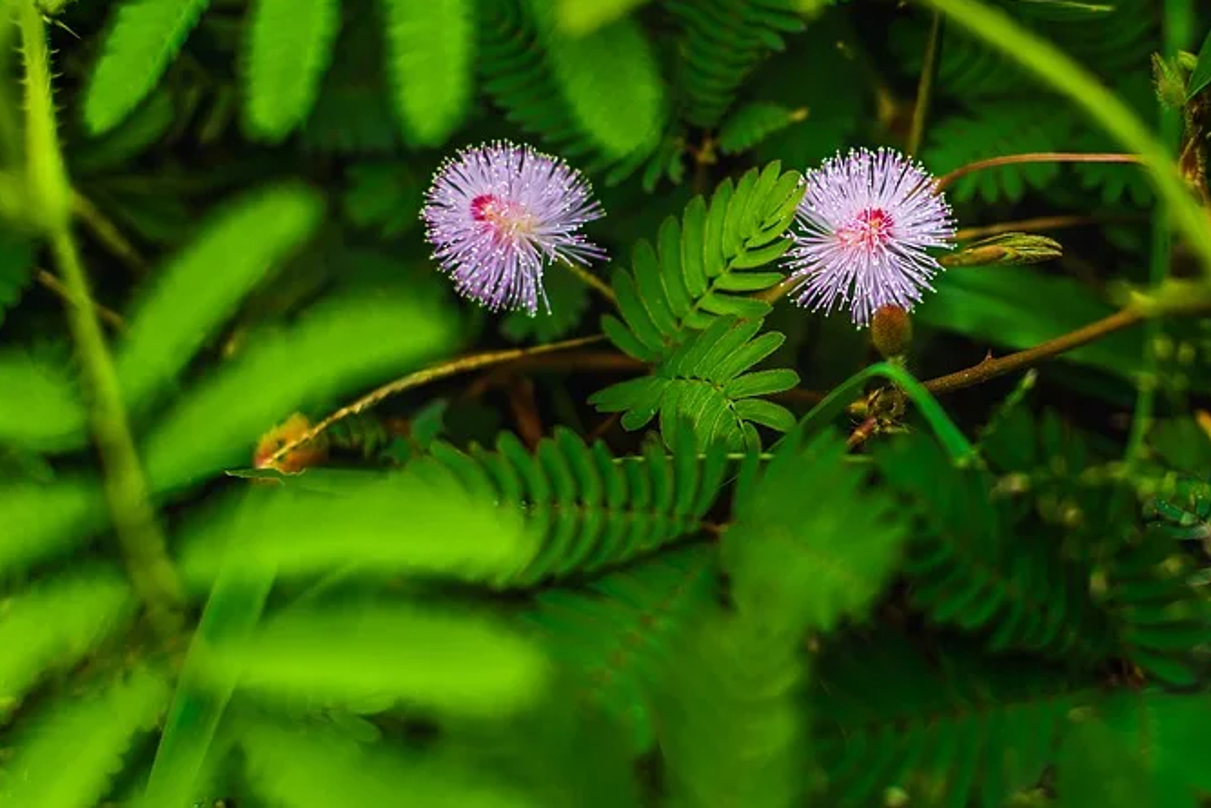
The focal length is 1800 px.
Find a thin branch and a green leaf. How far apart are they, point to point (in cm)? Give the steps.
Thin branch: pixel (423, 378), depth ≈ 20.9 cm
Green leaf: pixel (387, 656), depth ≈ 15.7 cm
Difference across the image ≈ 2.2 cm
Depth difference = 20.9 - 15.7 = 5.2 cm
Total distance = √(difference across the image² + depth difference²) = √(2.2² + 5.2²) = 5.6 cm
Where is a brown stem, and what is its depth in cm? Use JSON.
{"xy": [1035, 162], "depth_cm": 22.0}
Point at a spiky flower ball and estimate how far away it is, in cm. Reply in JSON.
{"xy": [509, 222], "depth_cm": 20.3}
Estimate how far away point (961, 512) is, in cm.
16.6
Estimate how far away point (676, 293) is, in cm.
19.4
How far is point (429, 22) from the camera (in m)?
0.185
